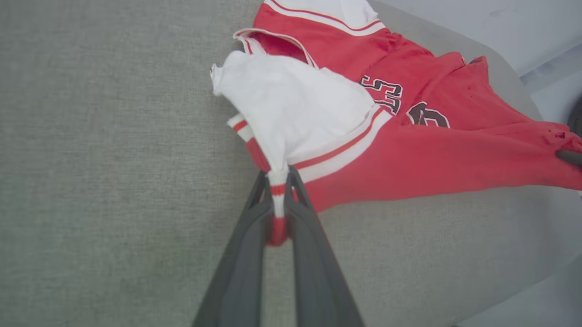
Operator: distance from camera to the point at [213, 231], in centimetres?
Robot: 16.3 centimetres
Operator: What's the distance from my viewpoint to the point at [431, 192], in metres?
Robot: 0.229 metres
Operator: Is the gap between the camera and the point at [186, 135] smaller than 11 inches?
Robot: Yep
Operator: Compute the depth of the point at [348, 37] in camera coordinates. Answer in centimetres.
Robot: 28.0 centimetres
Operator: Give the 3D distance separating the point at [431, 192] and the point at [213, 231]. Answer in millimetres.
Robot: 215 millimetres
